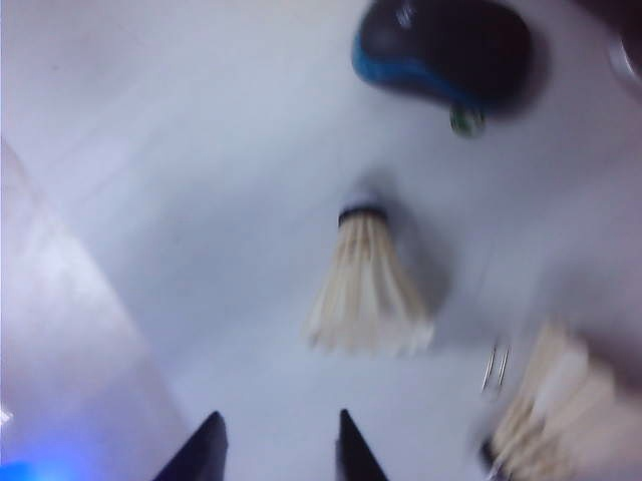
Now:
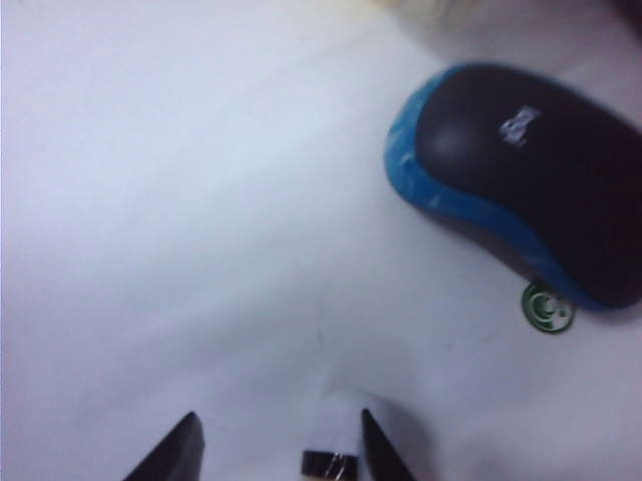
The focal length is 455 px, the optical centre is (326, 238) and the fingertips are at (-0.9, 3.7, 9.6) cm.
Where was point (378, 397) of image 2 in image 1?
[375, 185]
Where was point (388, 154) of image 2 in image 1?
[352, 59]
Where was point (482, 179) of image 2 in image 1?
[396, 51]
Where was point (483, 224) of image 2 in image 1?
[405, 78]
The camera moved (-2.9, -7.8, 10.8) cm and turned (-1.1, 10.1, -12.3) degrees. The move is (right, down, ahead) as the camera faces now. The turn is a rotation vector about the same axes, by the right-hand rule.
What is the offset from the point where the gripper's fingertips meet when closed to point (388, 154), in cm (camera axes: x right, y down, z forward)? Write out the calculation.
Match in image 1: (352, 59)
Lens distortion: small
Without the rotation = (352, 59) rotated by (1.1, -10.1, 12.3) degrees = (311, 50)
Parallax in y = 50 − 154 = -104 px
Pixels from centre = 50 − 238 = -188 px
Depth = (focal length × move down − pixels from centre × move ahead) / parallax = (455 × (-7.8) − (-188) × 10.8) / (-104) = (-3549 − (-2030.4)) / (-104) = -1518.6 / (-104) = 14.6 cm
Right of the camera = (x − centre x) × depth / focal length = (388 − 326) × 14.6 / 455 = 2.0 cm
Down from the camera = (y − centre y) × depth / focal length = (154 − 238) × 14.6 / 455 = -2.7 cm
From the fingertips = (right, down, depth) − fingertips = (2.0, -2.7, 14.6) − (-0.9, 3.7, 9.6) = (2.9, -6.4, 5.0) cm
Would the fingertips close on that exact spot? no
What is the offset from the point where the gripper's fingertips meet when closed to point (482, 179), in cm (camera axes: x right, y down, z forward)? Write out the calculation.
Match in image 1: (396, 51)
Lens distortion: small
Without the rotation = (396, 51) rotated by (1.1, -10.1, 12.3) degrees = (355, 55)
Parallax in x = 355 − 482 = -127 px
Pixels from centre = 355 − 326 = 29 px
Depth = (focal length × move right − pixels from centre × move ahead) / parallax = (455 × (-2.9) − 29 × 10.8) / (-127) = (-1319.5 − 313.2) / (-127) = -1632.7 / (-127) = 12.9 cm
Right of the camera = (x − centre x) × depth / focal length = (482 − 326) × 12.9 / 455 = 4.4 cm
Down from the camera = (y − centre y) × depth / focal length = (179 − 238) × 12.9 / 455 = -1.7 cm
From the fingertips = (right, down, depth) − fingertips = (4.4, -1.7, 12.9) − (-0.9, 3.7, 9.6) = (5.3, -5.4, 3.3) cm
Would the fingertips close on that exact spot? no
